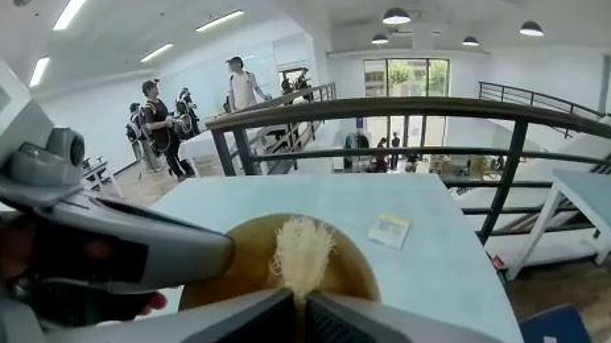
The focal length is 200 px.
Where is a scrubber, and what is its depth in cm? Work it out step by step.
Pixel: (301, 242)
Edges: (274, 251), (326, 268)
Size in pixels = sqrt((326 - 274)^2 + (268 - 251)^2) = 55 px
Actual size: about 3.0 cm
Depth = focal length * actual size / size in pixels = 200 * 3.0 / 55 = 10.9 cm
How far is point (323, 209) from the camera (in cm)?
59.2
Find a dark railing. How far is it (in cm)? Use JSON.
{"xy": [446, 110], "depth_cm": 67.1}
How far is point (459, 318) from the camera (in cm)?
25.5
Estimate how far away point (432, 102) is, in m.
0.676
